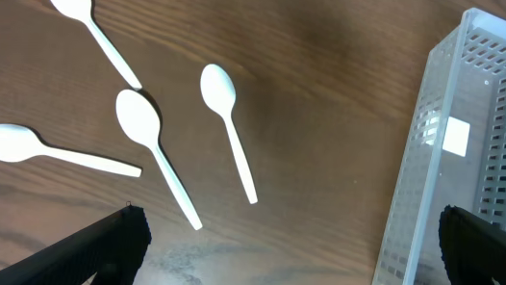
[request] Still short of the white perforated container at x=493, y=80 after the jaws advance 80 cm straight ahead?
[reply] No
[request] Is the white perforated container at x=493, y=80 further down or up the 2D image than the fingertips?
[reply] Up
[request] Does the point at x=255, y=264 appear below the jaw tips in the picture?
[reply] Yes
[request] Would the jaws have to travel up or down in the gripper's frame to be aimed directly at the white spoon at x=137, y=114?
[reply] Down
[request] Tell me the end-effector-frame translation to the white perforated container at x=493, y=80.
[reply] 27.9 cm right, 7.3 cm down and 33.1 cm forward
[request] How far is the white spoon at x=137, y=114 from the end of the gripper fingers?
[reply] Approx. 30.0 cm
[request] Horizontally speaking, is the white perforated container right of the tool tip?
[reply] Yes
